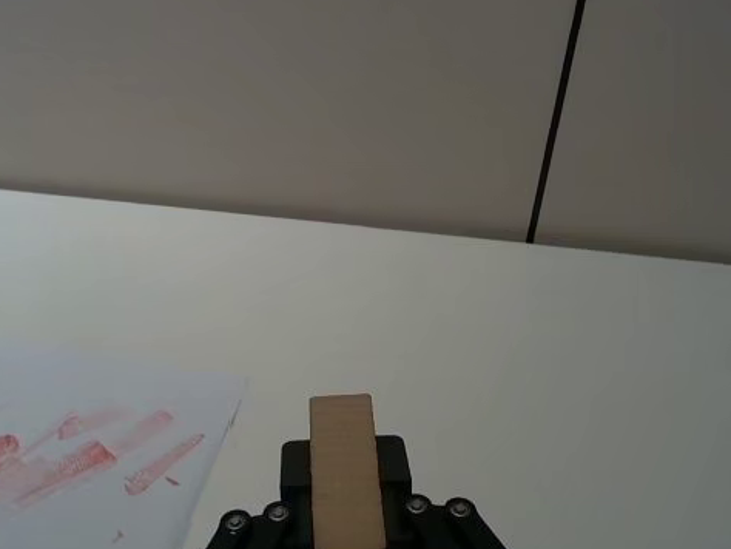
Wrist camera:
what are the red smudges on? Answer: a sheet of white paper
What is the true 3D distance from the surface at (719, 366) to the stamp near (343, 463)? Use a full sentence. Answer: The segment joining the surface at (719, 366) and the stamp near (343, 463) has a length of 9.8 inches.
Work out how far the surface at (403, 162) is from the camera's viewpoint. Use a full sentence. Answer: From the lens, the surface at (403, 162) is about 14.8 inches away.
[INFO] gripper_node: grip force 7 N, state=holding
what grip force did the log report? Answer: 7 N
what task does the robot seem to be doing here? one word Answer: stamping
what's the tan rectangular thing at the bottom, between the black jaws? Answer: a wooden block
